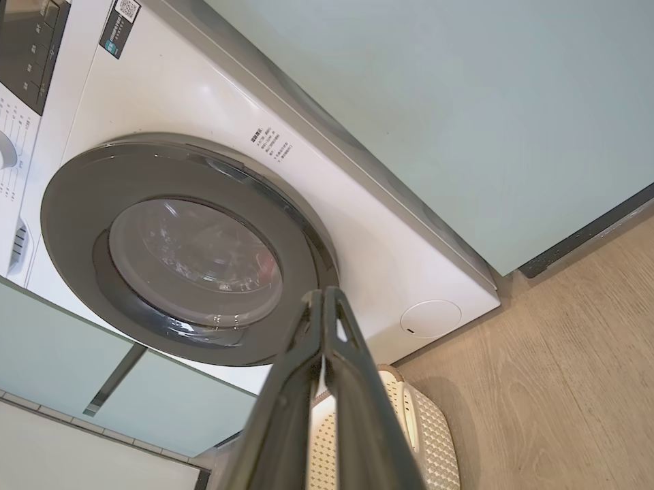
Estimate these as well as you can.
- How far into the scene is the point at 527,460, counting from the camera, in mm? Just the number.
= 455
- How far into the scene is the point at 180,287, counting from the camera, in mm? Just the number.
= 637
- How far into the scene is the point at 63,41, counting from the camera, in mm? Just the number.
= 369
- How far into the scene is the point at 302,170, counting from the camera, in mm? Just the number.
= 440
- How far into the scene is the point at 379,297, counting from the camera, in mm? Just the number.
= 595
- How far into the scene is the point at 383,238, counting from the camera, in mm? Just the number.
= 511
